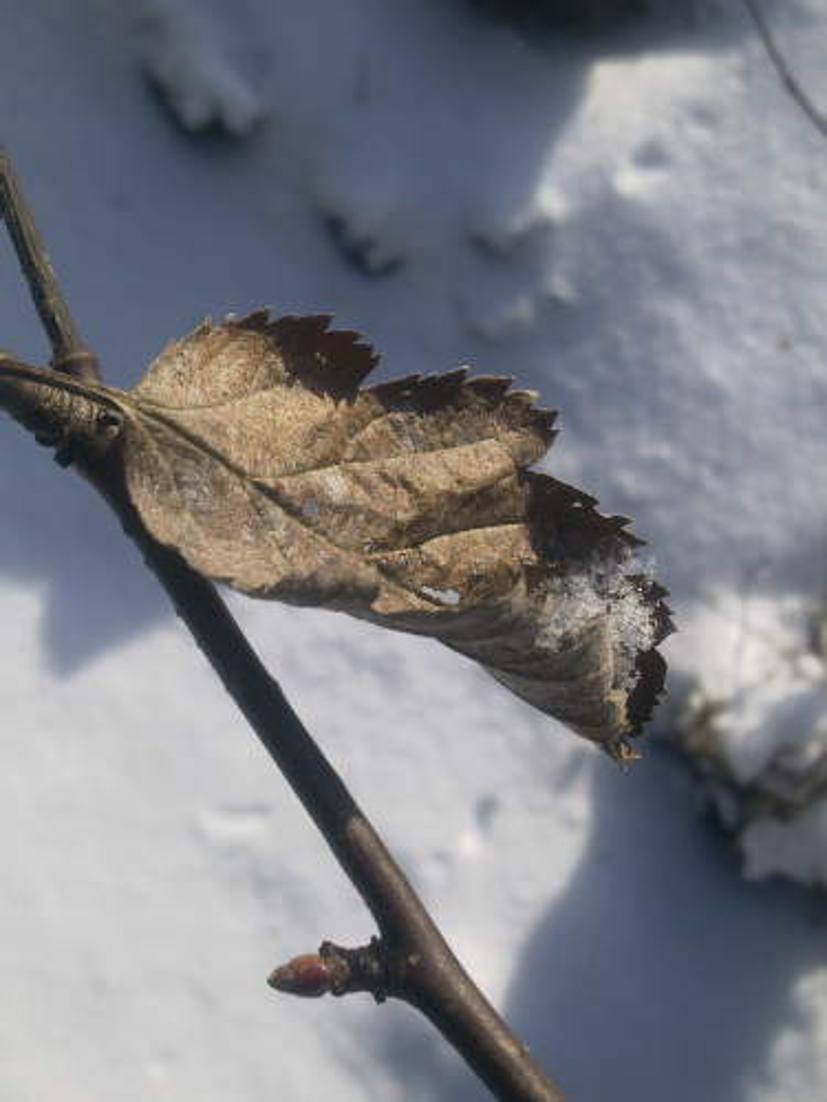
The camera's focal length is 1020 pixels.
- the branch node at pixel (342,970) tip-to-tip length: 1.2 centimeters
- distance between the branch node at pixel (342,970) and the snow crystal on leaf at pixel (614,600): 4.0 centimeters
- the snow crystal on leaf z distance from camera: 9.5 centimeters
